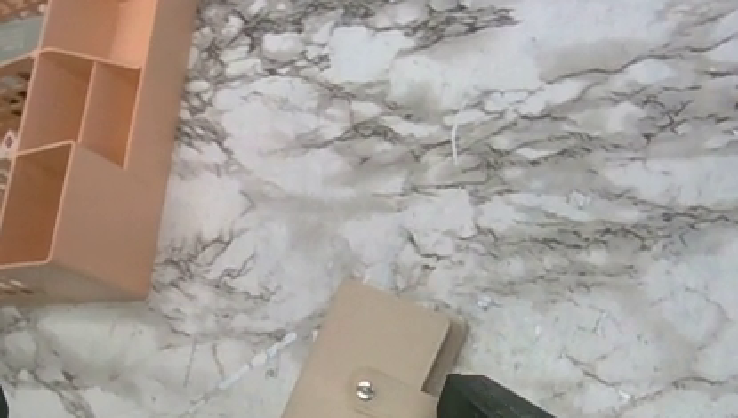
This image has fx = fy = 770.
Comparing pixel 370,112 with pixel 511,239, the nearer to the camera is pixel 511,239.
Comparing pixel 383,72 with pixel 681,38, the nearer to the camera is pixel 681,38.
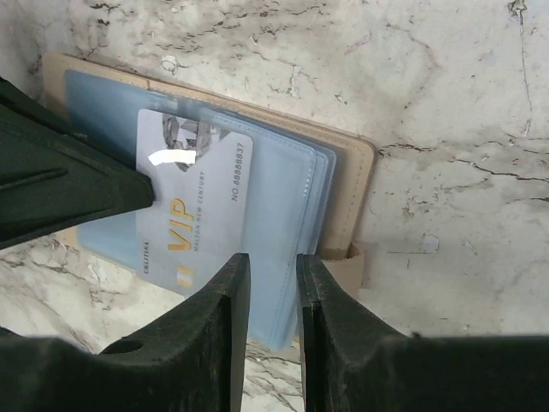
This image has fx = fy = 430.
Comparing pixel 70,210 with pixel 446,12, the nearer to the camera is pixel 446,12.
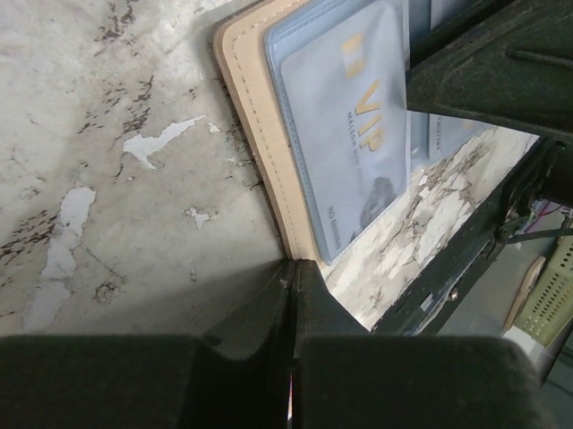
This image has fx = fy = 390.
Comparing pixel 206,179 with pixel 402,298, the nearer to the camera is pixel 206,179.
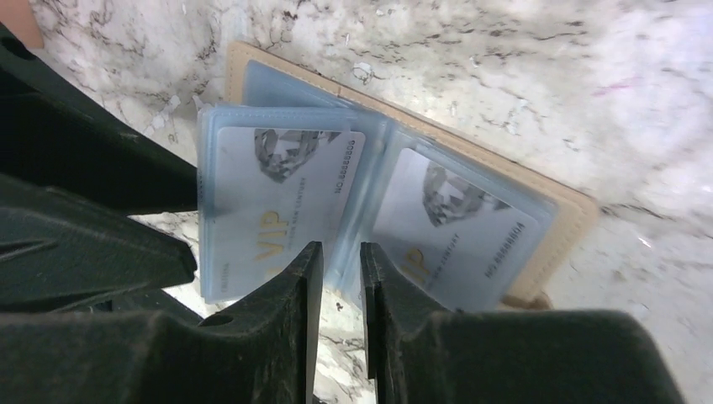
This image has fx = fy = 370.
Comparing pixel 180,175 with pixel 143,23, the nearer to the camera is pixel 180,175.
